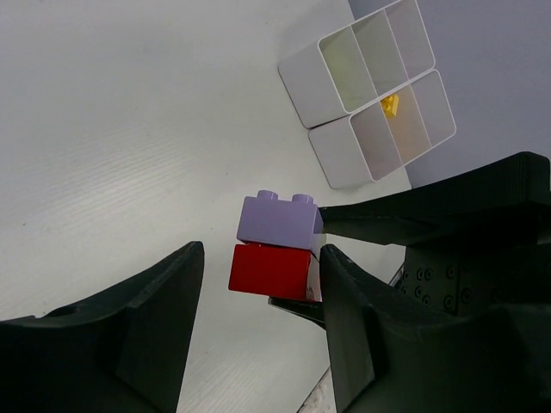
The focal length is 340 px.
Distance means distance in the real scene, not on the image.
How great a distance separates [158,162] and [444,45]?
517 millimetres

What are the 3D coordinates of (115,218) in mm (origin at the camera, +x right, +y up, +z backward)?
(-131, -6, -281)

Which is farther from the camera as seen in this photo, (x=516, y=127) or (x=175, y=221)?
(x=516, y=127)

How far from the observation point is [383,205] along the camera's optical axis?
0.17 meters

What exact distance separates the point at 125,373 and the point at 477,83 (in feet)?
2.16

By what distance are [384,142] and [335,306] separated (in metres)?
0.37

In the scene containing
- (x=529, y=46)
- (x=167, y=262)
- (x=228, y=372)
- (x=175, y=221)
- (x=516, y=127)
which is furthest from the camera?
(x=516, y=127)

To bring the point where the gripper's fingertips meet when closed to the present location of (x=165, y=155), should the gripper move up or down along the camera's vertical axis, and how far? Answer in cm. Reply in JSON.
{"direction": "up", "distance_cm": 7.0}

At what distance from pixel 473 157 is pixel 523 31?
204 mm

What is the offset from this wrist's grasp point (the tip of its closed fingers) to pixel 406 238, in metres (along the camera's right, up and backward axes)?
(0.081, 0.002, -0.038)

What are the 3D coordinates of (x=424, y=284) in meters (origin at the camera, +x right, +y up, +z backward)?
(0.083, -0.040, -0.183)

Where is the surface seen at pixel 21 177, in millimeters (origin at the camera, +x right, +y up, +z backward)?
(-181, 24, -240)

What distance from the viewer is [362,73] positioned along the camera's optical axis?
16.27 inches

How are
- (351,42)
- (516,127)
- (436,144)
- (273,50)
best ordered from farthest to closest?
(516,127)
(436,144)
(273,50)
(351,42)

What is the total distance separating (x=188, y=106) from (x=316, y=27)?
0.28 metres

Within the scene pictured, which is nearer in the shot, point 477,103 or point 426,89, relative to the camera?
point 426,89

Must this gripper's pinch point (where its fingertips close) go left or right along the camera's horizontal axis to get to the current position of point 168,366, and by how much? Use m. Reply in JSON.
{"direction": "left", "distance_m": 0.026}

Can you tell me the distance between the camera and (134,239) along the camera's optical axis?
29.0cm

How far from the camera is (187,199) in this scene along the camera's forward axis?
0.33 meters

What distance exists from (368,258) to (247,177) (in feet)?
0.85

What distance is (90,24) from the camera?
283 mm

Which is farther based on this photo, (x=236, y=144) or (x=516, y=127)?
(x=516, y=127)

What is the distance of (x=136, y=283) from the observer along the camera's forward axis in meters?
0.10

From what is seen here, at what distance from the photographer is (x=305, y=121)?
0.45 meters

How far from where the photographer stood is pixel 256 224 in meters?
0.14

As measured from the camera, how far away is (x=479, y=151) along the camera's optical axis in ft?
1.97

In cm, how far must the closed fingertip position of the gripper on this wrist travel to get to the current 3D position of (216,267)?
20.3
